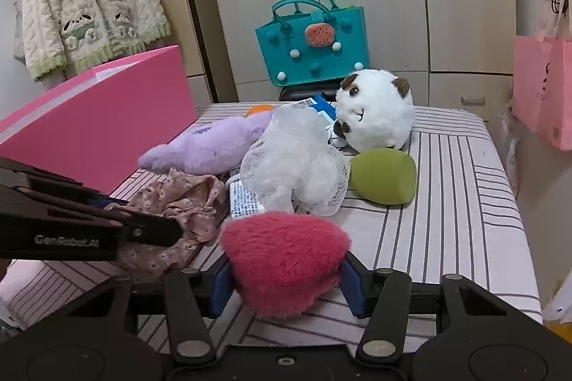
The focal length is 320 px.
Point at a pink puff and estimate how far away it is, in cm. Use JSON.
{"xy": [284, 258], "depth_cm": 13.3}
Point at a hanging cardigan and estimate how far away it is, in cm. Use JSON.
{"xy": [88, 5], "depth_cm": 73.9}
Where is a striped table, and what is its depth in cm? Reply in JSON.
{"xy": [451, 199], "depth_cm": 20.8}
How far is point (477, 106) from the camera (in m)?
0.949
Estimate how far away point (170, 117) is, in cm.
36.5
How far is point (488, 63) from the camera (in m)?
0.848
